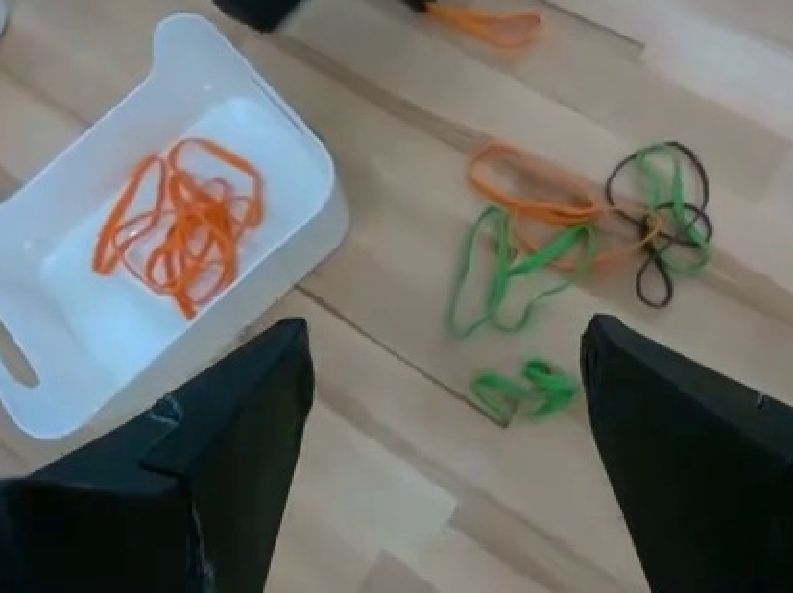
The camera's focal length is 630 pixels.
Counting only the direction the gripper points, the white basket at pixel (96,331) is ahead of the jaw tips by 24.0 cm.
Aligning the TCP with the white basket at pixel (96,331) requires a shift to the left.
